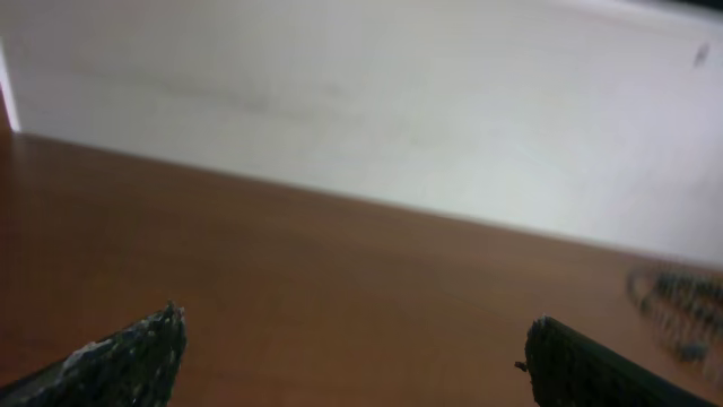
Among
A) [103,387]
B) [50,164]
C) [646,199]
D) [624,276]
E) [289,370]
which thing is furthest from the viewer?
[646,199]

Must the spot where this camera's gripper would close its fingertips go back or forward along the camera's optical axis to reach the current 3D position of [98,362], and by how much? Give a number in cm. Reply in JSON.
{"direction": "back", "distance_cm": 2.9}

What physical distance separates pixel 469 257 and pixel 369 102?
28.1 cm

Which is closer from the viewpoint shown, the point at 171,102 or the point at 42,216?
the point at 42,216

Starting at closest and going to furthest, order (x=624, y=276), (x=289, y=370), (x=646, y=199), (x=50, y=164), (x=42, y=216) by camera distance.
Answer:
(x=289, y=370) → (x=42, y=216) → (x=50, y=164) → (x=624, y=276) → (x=646, y=199)

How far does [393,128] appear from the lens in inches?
23.38

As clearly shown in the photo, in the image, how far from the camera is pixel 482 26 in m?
0.529

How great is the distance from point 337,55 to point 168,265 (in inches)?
14.50

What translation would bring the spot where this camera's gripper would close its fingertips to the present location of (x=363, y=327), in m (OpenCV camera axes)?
(0.002, 0.090, 0.275)

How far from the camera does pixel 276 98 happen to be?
57.6cm

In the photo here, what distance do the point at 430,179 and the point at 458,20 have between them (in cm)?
24.5

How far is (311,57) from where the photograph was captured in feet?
1.801

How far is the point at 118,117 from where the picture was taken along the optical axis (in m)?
0.590

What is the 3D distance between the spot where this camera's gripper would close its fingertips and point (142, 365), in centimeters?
4.9

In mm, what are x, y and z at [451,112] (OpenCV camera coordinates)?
(141, -145, 581)

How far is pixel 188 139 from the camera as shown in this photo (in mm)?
605

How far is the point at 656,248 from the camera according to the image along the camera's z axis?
2.244 feet

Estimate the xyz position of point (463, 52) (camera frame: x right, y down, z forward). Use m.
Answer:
(0.151, -0.225, 0.543)

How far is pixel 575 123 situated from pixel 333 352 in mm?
520

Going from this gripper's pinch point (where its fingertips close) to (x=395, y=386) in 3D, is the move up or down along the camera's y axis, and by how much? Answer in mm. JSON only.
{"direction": "down", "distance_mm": 124}

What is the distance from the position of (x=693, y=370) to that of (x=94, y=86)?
0.897m

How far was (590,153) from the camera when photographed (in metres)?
0.607

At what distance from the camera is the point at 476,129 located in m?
0.592

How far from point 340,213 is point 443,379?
1.003 ft

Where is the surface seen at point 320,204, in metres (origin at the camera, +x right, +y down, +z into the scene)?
(-0.068, 0.000, 0.592)

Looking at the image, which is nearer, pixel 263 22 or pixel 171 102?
pixel 263 22

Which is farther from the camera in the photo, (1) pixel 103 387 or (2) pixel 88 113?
(2) pixel 88 113
